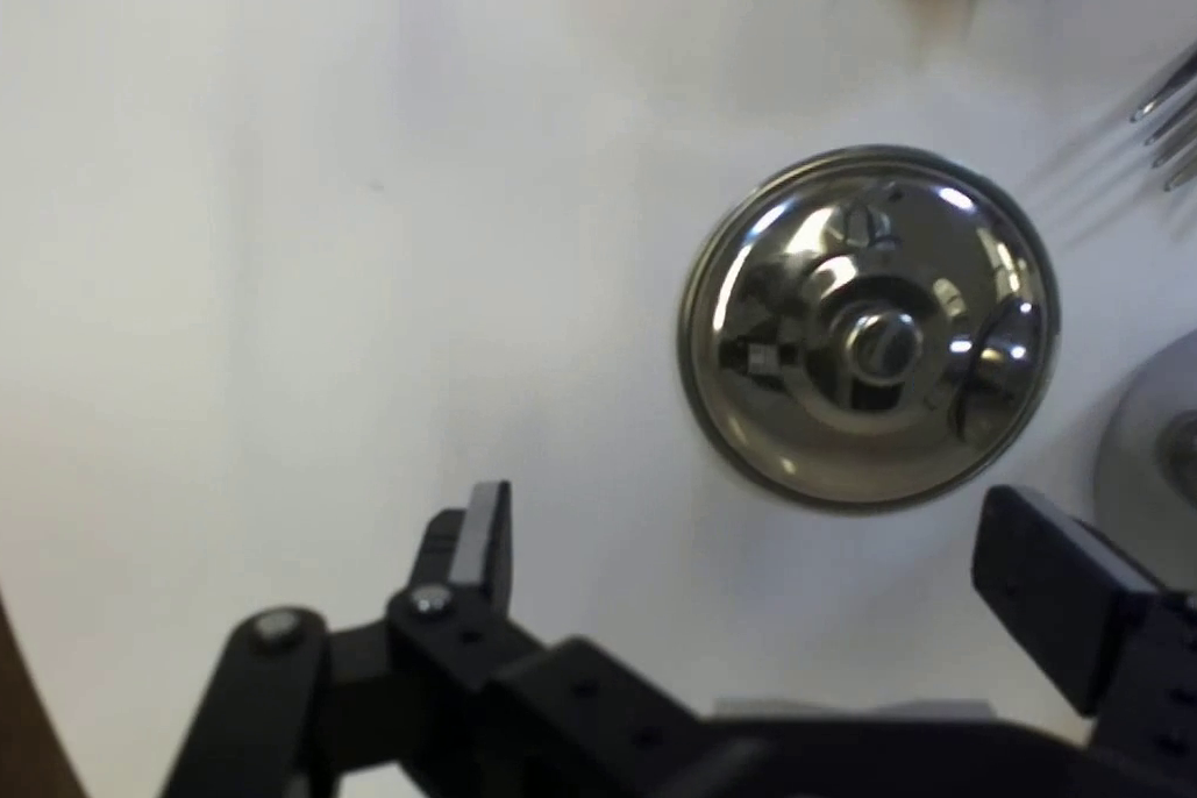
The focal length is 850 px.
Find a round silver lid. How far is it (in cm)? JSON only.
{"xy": [871, 326], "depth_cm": 21.4}
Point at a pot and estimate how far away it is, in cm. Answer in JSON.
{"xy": [1196, 464], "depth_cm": 18.8}
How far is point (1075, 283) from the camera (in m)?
0.213
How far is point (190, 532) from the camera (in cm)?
25.1
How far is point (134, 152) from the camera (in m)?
0.228
